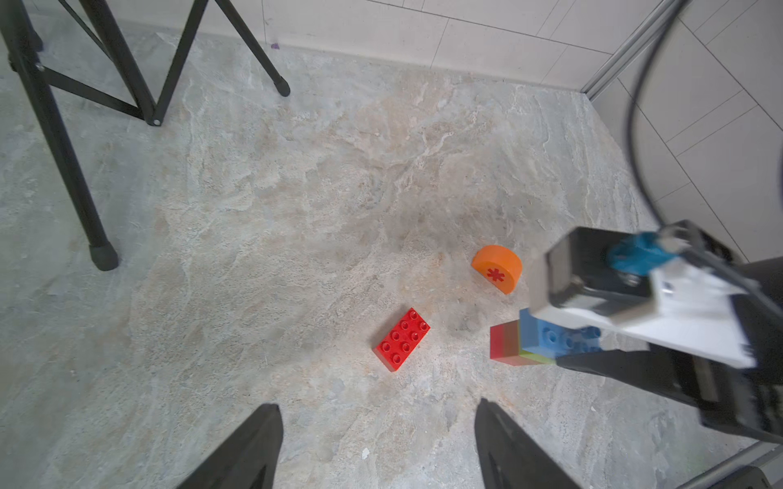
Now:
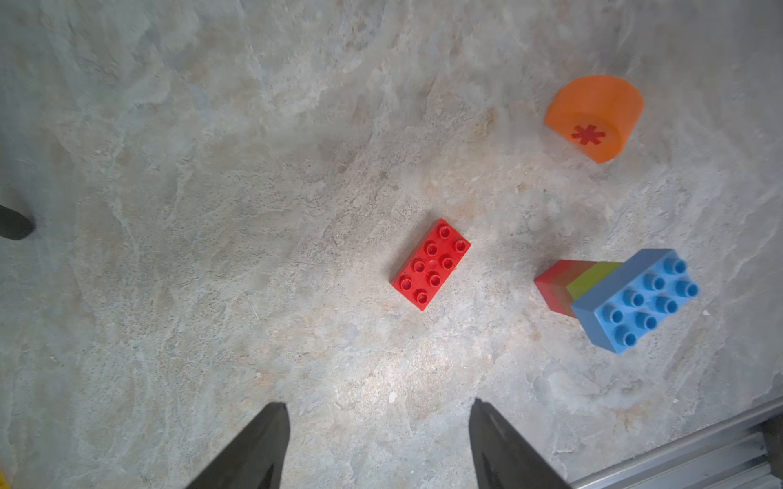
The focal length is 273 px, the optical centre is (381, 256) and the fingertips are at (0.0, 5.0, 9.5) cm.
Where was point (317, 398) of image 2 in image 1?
[300, 446]
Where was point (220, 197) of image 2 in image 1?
[263, 270]
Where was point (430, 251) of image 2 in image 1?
[403, 326]
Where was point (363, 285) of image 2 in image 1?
[353, 348]
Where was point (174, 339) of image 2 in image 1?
[191, 370]
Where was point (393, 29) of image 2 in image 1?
[387, 204]
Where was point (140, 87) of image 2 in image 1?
[232, 200]
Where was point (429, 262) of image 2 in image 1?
[402, 334]
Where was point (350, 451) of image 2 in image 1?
out of view
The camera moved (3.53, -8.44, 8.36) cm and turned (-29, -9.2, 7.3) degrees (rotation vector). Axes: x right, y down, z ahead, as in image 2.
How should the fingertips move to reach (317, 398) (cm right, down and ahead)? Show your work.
Same point in image 1: (300, 446)
Lens distortion: small
Corrected for the turn = (300, 446) rotated by (29, 9.2, -7.3) degrees = (368, 286)
Shift in y = 286 − 398 = -112 px
Pixels from centre = 286 − 256 = 30 px
Depth = (focal length × move down − pixels from centre × move ahead) ÷ shift = (273 × (-8.44) − 30 × 8.36) ÷ (-112) = (-2304.12 − 250.8) ÷ (-112) = -2554.92 ÷ (-112) = 22.8 cm
Right of the camera ≈ -5.3 cm
Down from the camera ≈ 11.0 cm
Offset = (right, down, depth) − fingertips = (-5.3, 11.0, 22.8) − (0.0, 5.0, 9.5) = (-5.3, 6.0, 13.3) cm
Would closing now pinch that exact spot? no
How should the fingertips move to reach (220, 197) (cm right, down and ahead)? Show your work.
Same point in image 1: (263, 270)
Lens distortion: small
Corrected for the turn = (263, 270) rotated by (29, 9.2, -7.3) degrees = (298, 140)
Shift in x = 298 − 220 = 78 px
Pixels from centre = 298 − 381 = -83 px
Depth = (focal length × move right − pixels from centre × move ahead) ÷ shift = (273 × 3.53 − (-83) × 8.36) ÷ 78 = (963.69 − (-693.88)) ÷ 78 = 1657.57 ÷ 78 = 21.3 cm
Right of the camera ≈ -12.5 cm
Down from the camera ≈ -4.3 cm
Offset = (right, down, depth) − fingertips = (-12.5, -4.3, 21.3) − (0.0, 5.0, 9.5) = (-12.5, -9.3, 11.8) cm
Would closing now pinch that exact spot? no
